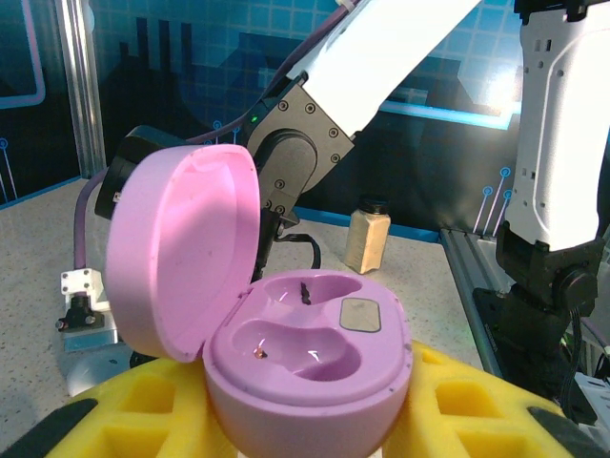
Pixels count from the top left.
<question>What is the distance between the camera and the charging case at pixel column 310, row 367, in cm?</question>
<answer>around 7.0 cm</answer>
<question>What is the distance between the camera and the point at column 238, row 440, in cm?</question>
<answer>around 6.3 cm</answer>
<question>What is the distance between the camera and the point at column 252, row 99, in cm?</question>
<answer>around 68.4 cm</answer>
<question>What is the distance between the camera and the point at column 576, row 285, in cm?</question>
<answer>around 33.5 cm</answer>
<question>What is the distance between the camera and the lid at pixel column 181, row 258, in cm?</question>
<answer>around 7.1 cm</answer>
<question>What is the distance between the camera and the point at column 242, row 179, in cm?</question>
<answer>around 9.4 cm</answer>
